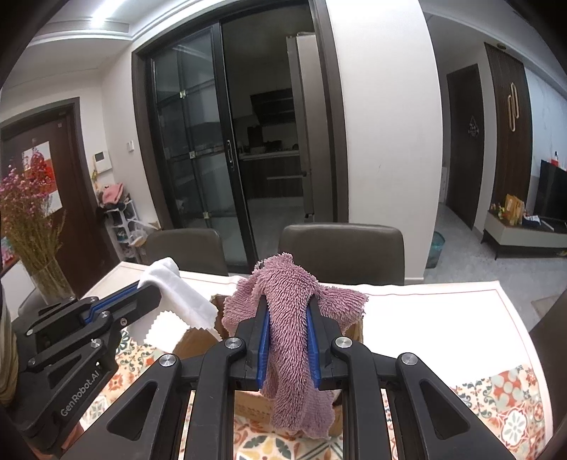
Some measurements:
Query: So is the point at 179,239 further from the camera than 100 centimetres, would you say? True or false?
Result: False.
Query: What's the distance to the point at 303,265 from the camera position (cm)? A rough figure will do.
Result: Approx. 63 centimetres.
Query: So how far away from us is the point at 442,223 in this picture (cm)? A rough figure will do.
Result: Approx. 226 centimetres.
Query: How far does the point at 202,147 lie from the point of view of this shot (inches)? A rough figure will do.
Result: Approx. 55 inches.
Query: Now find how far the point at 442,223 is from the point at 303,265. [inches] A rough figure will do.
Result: Approx. 100 inches.
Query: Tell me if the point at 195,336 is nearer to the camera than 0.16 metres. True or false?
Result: False.
